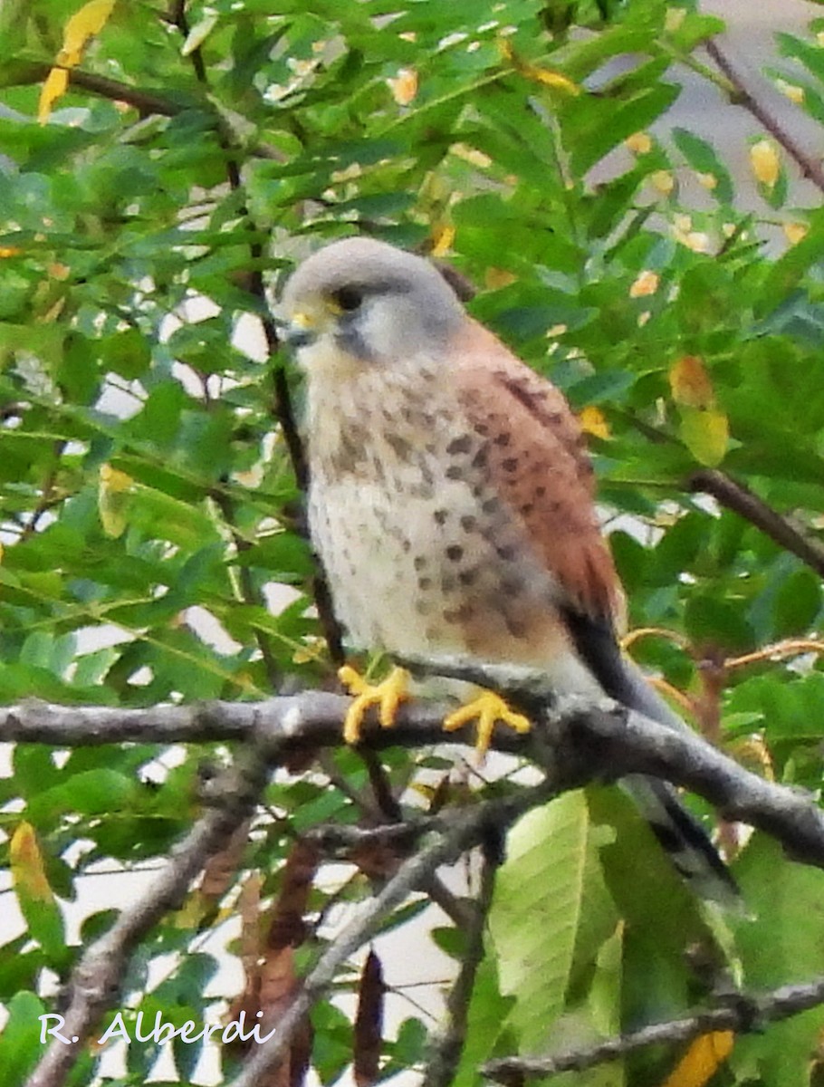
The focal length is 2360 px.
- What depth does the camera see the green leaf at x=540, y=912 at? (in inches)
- 37.9 inches
